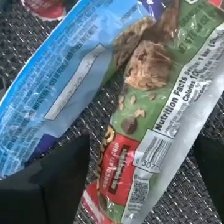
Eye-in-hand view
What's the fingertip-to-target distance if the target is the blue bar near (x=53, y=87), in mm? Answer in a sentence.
The distance separating the blue bar near (x=53, y=87) from the fingertips is 56 mm.
